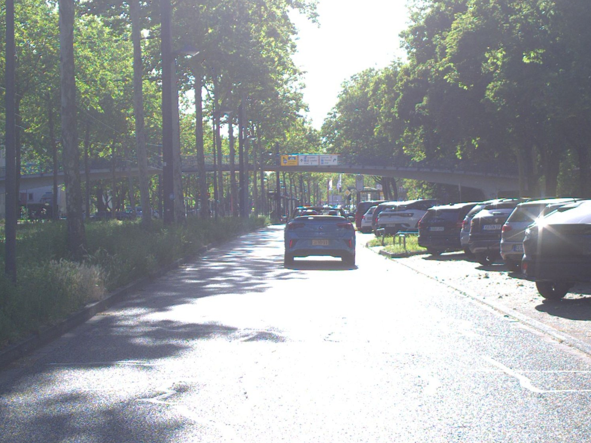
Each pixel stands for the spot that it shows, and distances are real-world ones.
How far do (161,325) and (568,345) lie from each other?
520 cm

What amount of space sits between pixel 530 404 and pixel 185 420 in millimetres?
2714

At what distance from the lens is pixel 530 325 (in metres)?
17.5

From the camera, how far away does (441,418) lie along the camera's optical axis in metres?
9.87

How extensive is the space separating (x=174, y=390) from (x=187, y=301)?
10.1m

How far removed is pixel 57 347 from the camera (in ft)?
47.0

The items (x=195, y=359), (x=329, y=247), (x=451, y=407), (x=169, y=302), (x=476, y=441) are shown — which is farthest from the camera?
(x=329, y=247)

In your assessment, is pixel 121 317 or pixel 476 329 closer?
pixel 476 329

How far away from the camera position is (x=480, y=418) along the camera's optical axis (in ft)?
32.5

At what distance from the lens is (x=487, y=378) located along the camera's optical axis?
12074mm

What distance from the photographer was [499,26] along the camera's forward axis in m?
41.4

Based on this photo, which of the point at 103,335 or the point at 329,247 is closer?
the point at 103,335

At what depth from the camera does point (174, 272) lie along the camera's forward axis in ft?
92.9

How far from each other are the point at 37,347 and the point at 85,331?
294 cm

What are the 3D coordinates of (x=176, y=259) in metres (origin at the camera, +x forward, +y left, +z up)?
(29.62, 2.59, -0.82)

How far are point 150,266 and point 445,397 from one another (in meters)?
13.9

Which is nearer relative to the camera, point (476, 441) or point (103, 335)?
point (476, 441)

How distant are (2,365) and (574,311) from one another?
9499 millimetres

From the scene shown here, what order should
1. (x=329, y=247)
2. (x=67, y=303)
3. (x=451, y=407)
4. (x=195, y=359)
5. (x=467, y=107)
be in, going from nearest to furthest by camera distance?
(x=451, y=407) < (x=195, y=359) < (x=67, y=303) < (x=329, y=247) < (x=467, y=107)

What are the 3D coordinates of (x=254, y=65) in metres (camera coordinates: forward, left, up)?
(71.97, 2.18, 8.22)

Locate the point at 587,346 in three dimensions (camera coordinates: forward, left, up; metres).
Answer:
(14.72, -3.16, -1.34)

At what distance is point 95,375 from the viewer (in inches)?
483

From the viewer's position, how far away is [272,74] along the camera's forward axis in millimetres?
71664
